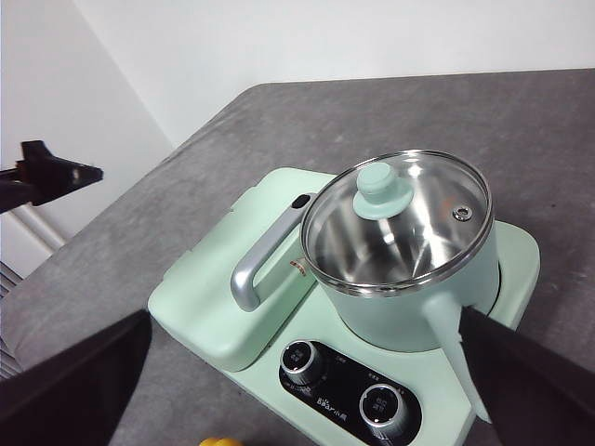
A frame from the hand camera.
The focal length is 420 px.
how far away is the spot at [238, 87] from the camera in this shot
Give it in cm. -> 115.7 centimeters
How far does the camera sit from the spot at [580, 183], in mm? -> 475 millimeters
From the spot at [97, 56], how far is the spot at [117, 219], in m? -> 0.803 meters
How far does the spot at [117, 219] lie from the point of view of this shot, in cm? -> 84.2 centimeters
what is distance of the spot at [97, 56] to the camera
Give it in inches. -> 53.7 inches
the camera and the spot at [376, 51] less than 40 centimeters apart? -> No
